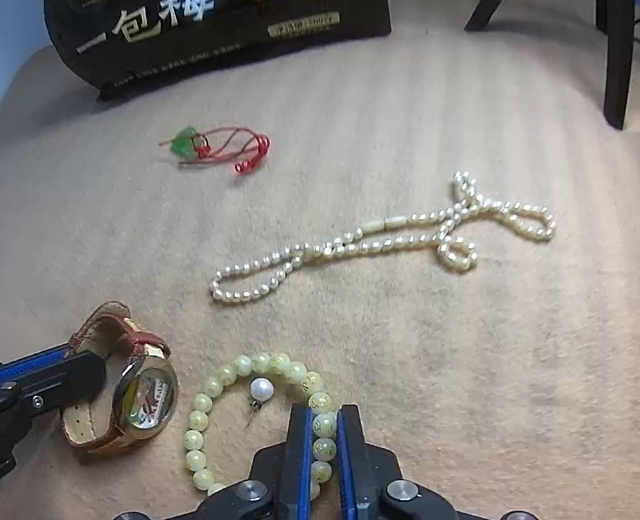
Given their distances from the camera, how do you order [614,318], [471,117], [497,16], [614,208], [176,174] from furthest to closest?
[497,16], [176,174], [471,117], [614,208], [614,318]

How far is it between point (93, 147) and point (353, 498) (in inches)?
10.91

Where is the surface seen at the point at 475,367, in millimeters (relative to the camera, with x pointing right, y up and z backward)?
(53, -35, -122)

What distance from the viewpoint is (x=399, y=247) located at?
0.491 ft

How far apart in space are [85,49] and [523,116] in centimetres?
28.9

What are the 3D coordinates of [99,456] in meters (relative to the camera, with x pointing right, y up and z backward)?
(-0.097, -0.082, -0.133)

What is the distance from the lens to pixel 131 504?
120 millimetres

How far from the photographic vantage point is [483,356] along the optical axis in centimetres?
12.3

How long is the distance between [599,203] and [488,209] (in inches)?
2.28

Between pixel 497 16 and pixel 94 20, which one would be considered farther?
pixel 497 16

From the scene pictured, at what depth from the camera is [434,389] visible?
122mm

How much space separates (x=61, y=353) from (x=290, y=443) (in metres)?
0.118

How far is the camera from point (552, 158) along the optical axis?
0.159 metres

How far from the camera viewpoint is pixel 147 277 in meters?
0.171

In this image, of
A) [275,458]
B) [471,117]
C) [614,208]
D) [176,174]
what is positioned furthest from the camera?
[176,174]

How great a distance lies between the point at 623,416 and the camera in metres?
0.099

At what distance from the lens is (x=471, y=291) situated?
13.6cm

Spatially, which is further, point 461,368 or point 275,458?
point 461,368

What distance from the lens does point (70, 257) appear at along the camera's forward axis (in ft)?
0.632

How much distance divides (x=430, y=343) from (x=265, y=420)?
64mm

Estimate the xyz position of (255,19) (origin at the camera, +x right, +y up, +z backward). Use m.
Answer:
(-0.041, 0.158, -0.217)

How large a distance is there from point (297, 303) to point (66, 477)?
136mm

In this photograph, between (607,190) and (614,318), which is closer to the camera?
(614,318)
